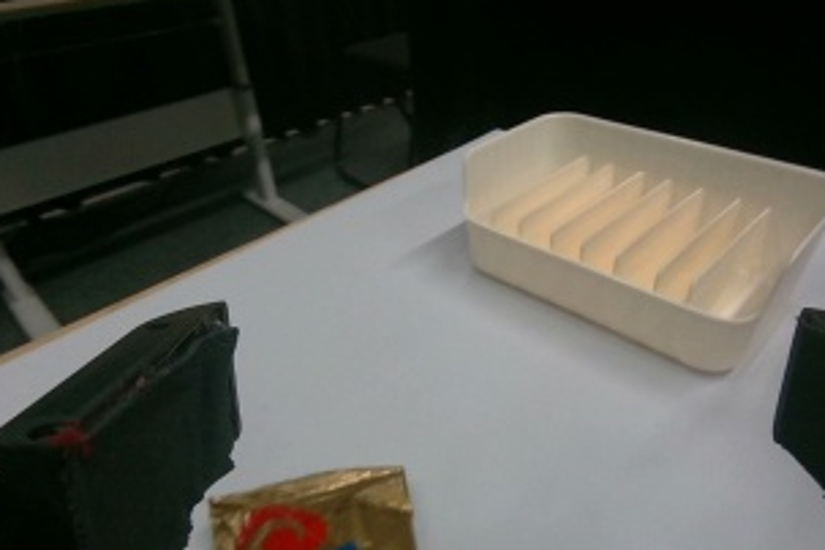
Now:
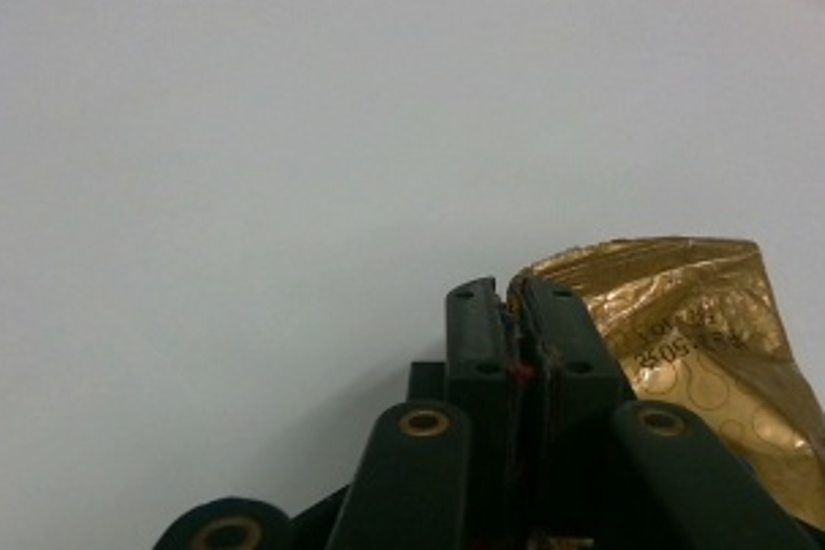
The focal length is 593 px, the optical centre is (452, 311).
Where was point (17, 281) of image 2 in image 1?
hidden
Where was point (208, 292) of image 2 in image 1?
hidden
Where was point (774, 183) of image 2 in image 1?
[454, 419]
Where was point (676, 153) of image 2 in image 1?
[406, 409]
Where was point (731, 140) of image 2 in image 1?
[435, 399]
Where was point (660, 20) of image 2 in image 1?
[410, 336]
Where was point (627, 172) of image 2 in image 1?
[378, 422]
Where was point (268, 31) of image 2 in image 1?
hidden
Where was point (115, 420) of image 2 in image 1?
out of view
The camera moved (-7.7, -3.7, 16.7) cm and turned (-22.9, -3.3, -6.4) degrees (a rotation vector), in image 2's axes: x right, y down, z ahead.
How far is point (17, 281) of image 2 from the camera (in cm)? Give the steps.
Same point in image 1: hidden, so can't triangulate
Estimated depth: about 16.4 cm
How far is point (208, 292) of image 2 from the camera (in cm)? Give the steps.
Same point in image 1: hidden, so can't triangulate
Estimated depth: about 16.2 cm
